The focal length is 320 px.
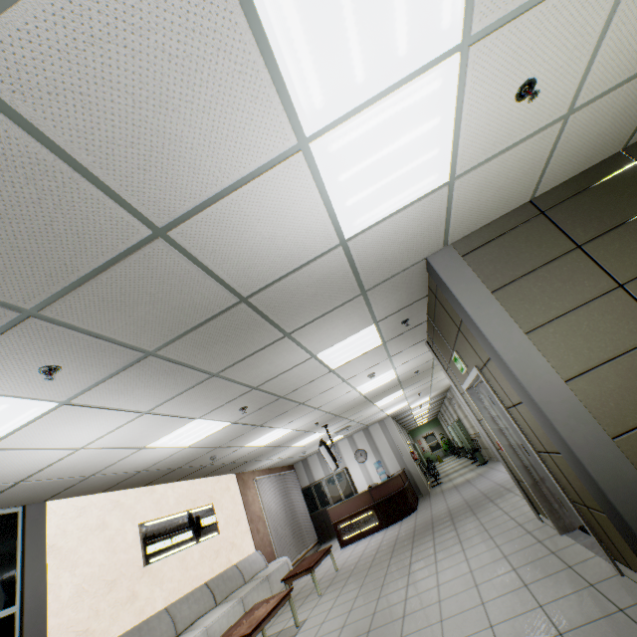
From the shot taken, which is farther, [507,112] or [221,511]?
[221,511]

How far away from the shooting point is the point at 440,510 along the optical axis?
29.4ft

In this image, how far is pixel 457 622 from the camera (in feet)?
11.0

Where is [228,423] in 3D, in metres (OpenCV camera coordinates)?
(-1.58, 1.84, 5.59)

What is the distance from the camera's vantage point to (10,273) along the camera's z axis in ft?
5.74

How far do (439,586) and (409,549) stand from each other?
2586mm

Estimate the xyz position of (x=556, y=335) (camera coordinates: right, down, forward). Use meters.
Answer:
(2.15, 0.16, 2.87)

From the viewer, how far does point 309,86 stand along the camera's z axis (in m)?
1.57

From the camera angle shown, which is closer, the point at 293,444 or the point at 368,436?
the point at 293,444

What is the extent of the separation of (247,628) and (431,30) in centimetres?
673

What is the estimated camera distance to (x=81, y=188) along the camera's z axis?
154 cm

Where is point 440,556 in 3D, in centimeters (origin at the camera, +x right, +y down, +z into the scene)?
(209, 408, 545)

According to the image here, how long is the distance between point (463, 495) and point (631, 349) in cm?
857

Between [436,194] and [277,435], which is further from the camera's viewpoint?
[277,435]

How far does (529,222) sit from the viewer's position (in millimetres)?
3312

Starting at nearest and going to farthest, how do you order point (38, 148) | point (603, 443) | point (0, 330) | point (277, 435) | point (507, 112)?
point (38, 148)
point (0, 330)
point (507, 112)
point (603, 443)
point (277, 435)

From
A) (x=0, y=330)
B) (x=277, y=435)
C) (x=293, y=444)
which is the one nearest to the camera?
(x=0, y=330)

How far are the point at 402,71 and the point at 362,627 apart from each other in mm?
6038

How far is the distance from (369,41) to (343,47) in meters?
0.14

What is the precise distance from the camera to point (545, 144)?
2.70m

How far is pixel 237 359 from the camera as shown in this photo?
146 inches

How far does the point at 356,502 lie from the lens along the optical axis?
10.5 m

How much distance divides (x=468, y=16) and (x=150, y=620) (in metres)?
8.64
